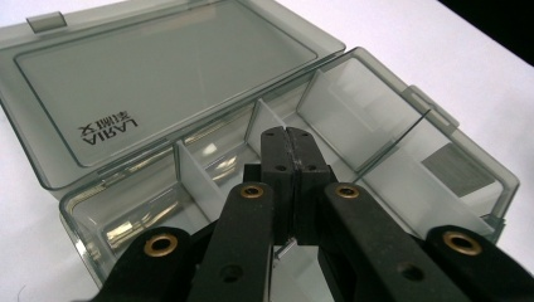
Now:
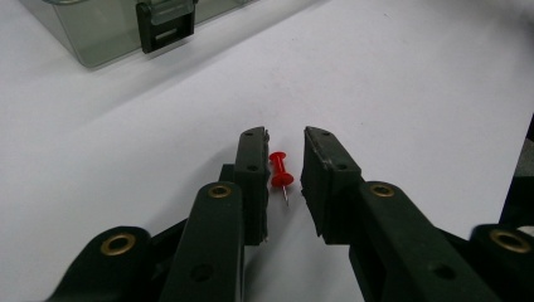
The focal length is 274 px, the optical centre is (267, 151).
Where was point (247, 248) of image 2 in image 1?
on the gripper
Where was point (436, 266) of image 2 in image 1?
on the gripper
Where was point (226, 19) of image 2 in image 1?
out of view
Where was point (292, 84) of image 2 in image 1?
out of view
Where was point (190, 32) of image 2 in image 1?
out of view
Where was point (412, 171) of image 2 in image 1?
out of view
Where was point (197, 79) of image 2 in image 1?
out of view
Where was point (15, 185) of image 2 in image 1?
out of view
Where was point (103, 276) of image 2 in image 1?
on the gripper
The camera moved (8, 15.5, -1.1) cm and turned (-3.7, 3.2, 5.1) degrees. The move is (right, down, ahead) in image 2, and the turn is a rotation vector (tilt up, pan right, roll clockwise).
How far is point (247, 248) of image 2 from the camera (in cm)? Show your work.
In image 1: it moves with the camera, so can't triangulate
Depth: about 9.8 cm
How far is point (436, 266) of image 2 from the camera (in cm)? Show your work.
In image 1: it moves with the camera, so can't triangulate
Depth: about 4.7 cm
